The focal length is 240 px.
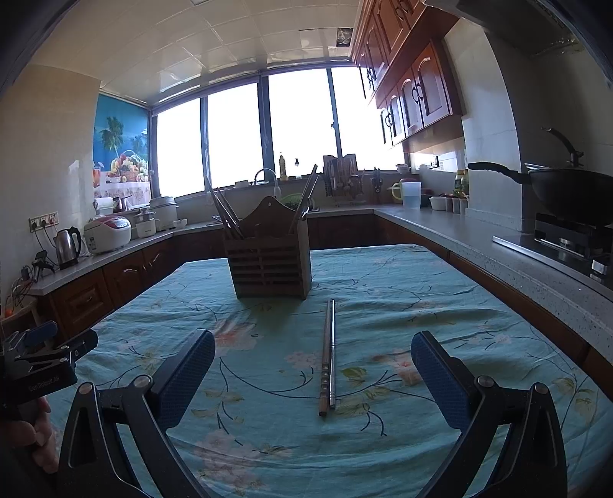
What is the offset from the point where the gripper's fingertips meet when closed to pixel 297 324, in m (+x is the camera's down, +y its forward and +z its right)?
(0.055, 0.211, -0.022)

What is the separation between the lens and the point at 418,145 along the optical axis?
1.566 metres

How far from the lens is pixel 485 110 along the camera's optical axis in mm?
557

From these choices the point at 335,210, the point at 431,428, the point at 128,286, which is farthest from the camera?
the point at 335,210

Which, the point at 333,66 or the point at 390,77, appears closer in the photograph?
the point at 390,77

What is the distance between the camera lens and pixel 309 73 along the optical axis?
1.782 metres

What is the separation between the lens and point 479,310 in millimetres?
287

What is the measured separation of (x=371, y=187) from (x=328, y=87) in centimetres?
115.0

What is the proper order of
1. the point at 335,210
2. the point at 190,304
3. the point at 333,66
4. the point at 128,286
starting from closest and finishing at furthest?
the point at 190,304 → the point at 128,286 → the point at 335,210 → the point at 333,66

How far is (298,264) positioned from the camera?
15.99 inches

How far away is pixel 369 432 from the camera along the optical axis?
0.153 meters

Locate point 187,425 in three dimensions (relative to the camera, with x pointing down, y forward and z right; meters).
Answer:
(0.155, 0.161, -0.118)

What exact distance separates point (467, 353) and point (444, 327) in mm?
67

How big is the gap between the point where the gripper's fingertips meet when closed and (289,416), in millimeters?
116

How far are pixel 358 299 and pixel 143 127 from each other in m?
2.807

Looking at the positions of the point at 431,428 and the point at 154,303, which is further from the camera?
the point at 154,303

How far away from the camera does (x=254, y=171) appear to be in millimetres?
2094

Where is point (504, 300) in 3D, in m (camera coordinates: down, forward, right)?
(0.067, 0.310, 0.342)

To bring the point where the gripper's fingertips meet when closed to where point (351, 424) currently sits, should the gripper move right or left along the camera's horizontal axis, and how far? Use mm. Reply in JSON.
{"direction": "right", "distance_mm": 33}

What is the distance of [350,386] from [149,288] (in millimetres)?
593

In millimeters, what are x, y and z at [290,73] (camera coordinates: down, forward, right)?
(-1884, 1784, -211)

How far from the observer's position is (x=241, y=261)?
42.9 cm

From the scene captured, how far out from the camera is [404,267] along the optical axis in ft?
1.679

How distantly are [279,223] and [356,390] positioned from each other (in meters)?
0.333

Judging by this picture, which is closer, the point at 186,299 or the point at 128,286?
the point at 186,299

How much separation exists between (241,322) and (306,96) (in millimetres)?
2269

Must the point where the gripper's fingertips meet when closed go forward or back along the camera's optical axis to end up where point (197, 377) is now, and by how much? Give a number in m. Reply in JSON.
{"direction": "back", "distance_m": 0.048}
